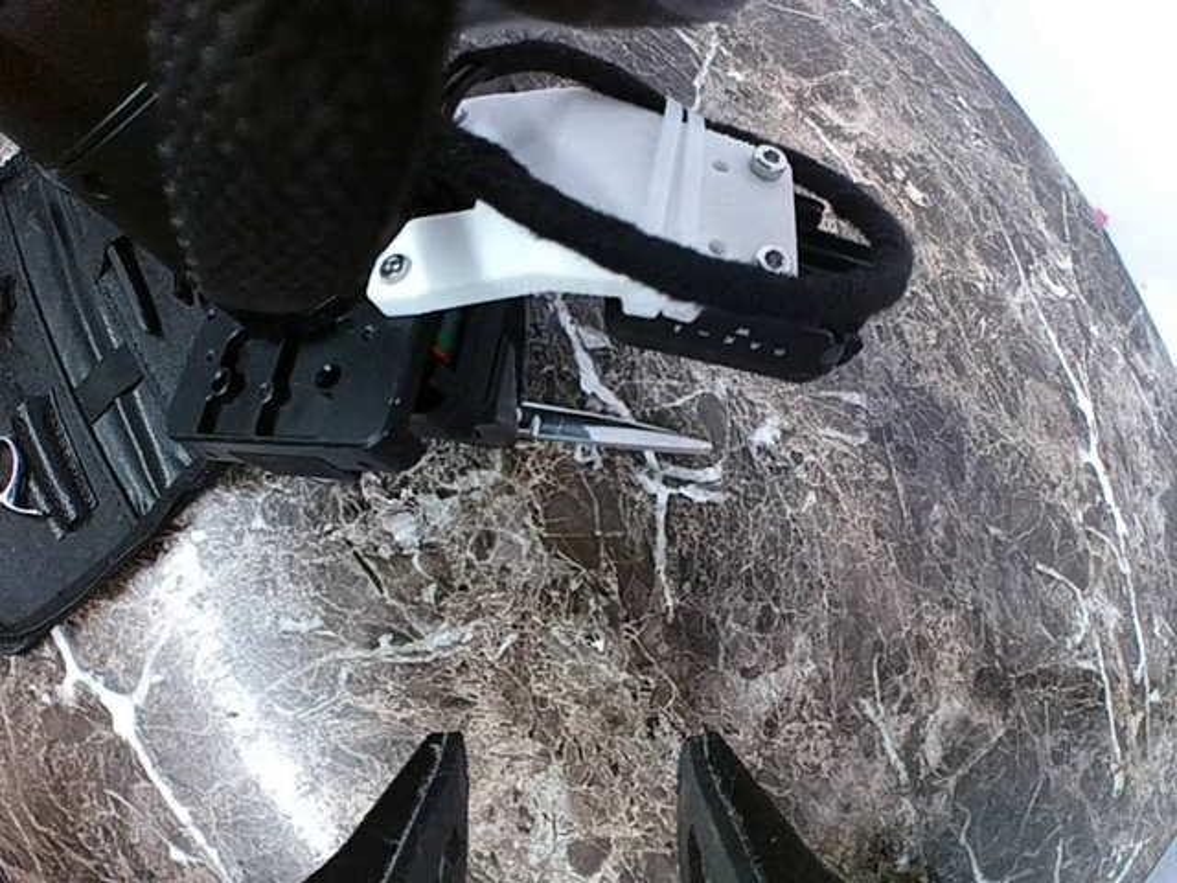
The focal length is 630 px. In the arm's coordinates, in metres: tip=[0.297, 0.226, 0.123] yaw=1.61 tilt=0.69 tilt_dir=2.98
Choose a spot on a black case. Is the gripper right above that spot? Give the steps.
Black case: at (100, 322)
Going straight down, the gripper lands at: (522, 672)
Gap right in the picture ≈ -0.169 m
Gap up in the picture ≈ 0.120 m
Picture right, in the arm's axes = (cos(yaw), sin(yaw)) = (cos(1.61), sin(1.61)) = (-0.039, 0.999)
Picture up, in the arm's axes = (-sin(yaw), cos(yaw)) = (-0.999, -0.039)
Move = gap right × picture right + gap up × picture up = -0.169 × (-0.039, 0.999) + 0.120 × (-0.999, -0.039) = (-0.113, -0.174) m
New position = tip + move = (0.297, 0.226) + (-0.113, -0.174) = (0.184, 0.052) m
Distance to move = √((-0.113)² + (-0.174)²) = 0.207 m
Lined up (within 0.02 m)? 0.207 ≥ 0.02, so no
